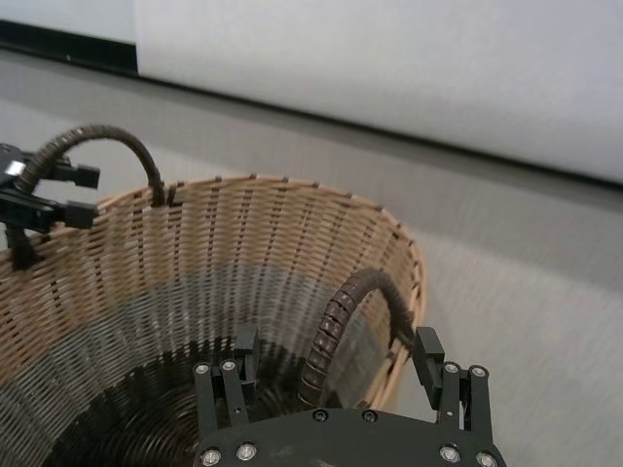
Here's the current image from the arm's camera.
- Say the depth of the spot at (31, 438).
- around 338 mm
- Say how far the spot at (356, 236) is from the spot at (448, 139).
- around 160 mm
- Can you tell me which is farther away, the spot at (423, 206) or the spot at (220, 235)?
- the spot at (423, 206)
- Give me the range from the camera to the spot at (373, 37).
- around 455 mm
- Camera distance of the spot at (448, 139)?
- around 458 mm
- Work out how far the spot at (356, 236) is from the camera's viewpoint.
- around 463 mm
